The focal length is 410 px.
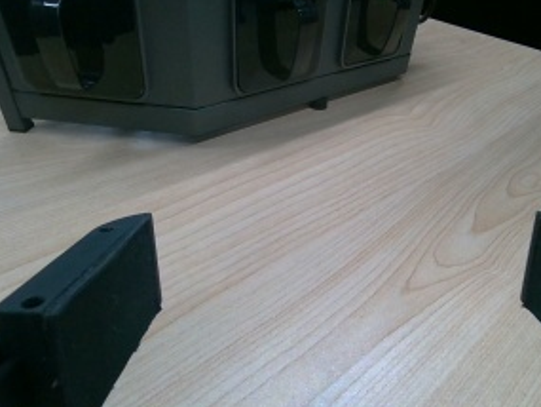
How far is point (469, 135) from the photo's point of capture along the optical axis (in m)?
0.352

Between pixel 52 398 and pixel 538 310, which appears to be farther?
pixel 538 310

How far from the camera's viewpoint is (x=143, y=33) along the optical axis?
0.868 ft

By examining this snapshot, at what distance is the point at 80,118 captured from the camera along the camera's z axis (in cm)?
31.3

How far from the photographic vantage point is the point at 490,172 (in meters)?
0.304

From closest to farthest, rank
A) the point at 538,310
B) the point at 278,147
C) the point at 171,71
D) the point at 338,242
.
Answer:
the point at 538,310
the point at 338,242
the point at 171,71
the point at 278,147

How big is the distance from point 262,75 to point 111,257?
256 mm

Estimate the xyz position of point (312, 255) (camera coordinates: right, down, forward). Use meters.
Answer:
(0.023, 0.029, 0.226)

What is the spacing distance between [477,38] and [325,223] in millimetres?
533

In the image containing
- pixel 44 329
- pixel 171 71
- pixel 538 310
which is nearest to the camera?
pixel 44 329

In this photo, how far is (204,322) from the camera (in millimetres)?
188

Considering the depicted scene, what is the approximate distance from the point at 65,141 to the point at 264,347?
0.751 ft

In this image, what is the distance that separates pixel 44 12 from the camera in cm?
23.4

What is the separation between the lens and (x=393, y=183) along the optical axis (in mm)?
287

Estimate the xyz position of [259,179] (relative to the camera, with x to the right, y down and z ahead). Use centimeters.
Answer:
(-0.7, -1.6, 28.5)

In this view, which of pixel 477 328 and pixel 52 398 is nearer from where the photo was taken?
pixel 52 398

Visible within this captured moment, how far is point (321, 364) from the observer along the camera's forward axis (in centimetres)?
17.2

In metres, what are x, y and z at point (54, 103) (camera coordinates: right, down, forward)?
(-0.155, -0.072, 0.306)

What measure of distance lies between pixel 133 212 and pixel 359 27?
9.50 inches

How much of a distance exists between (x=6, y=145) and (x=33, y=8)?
114mm

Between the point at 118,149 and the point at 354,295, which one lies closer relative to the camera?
the point at 354,295

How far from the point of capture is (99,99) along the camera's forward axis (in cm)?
30.1

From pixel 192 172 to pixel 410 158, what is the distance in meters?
0.165
